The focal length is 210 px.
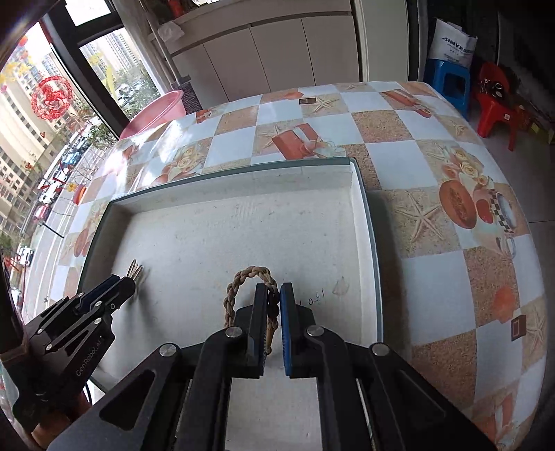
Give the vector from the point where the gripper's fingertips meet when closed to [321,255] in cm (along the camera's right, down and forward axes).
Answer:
(3.5, -2.3, 2.5)

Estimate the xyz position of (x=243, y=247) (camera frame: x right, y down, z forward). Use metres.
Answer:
(-0.023, 0.009, 0.173)

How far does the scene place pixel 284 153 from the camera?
0.220 meters

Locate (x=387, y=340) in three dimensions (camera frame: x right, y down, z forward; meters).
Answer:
(0.078, 0.070, 0.116)

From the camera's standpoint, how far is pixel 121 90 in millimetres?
797

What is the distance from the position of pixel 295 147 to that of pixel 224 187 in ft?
0.305

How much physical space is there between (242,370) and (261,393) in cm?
8.4

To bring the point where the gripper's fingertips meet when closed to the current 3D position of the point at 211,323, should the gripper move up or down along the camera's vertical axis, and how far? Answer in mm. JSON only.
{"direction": "down", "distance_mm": 29}

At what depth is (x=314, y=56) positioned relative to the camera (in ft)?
2.913

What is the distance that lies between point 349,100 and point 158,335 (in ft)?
1.186

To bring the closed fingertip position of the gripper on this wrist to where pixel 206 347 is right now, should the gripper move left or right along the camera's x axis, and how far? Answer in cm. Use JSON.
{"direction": "left", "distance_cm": 2.3}

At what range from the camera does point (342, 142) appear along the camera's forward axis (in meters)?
0.209

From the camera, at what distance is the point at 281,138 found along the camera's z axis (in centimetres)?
23.5

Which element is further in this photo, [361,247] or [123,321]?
[123,321]

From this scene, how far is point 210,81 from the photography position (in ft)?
3.464

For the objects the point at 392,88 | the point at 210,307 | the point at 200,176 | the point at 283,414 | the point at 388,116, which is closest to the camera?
the point at 283,414

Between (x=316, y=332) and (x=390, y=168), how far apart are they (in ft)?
0.578

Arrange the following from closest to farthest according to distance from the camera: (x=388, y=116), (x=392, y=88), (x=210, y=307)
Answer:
(x=210, y=307) → (x=388, y=116) → (x=392, y=88)

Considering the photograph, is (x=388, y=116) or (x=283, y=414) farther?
(x=388, y=116)

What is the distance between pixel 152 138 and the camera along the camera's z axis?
347 millimetres

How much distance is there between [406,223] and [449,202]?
0.186ft

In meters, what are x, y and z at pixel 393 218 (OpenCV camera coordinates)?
(0.100, -0.015, 0.155)

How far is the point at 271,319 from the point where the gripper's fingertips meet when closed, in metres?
0.015

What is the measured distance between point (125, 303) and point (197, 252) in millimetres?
104

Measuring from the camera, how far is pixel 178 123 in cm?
34.4

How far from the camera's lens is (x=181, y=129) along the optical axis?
325mm
